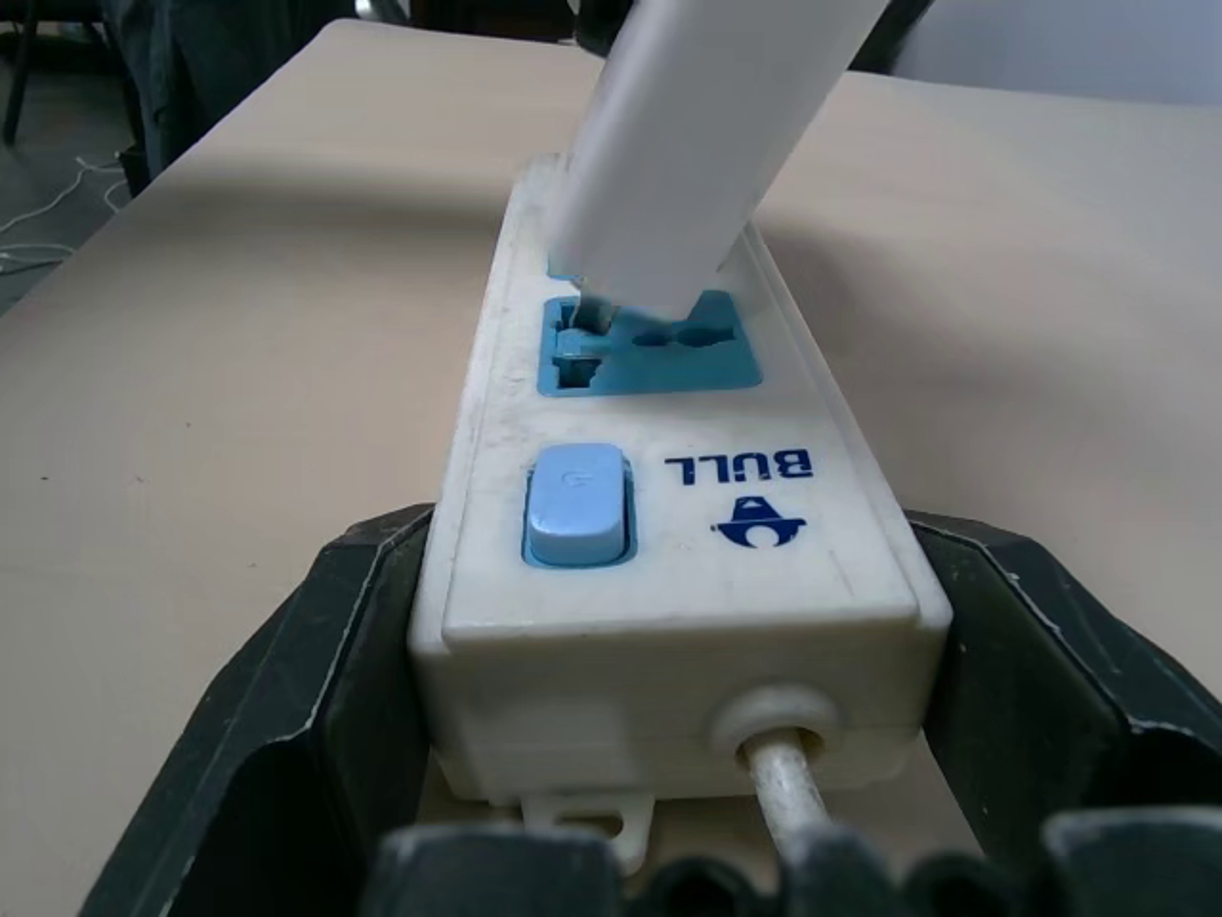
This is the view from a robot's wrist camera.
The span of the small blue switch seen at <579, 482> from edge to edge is 1.1 centimeters.
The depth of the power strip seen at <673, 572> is 7.7 centimeters.
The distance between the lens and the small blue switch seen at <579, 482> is 8.4 centimeters.
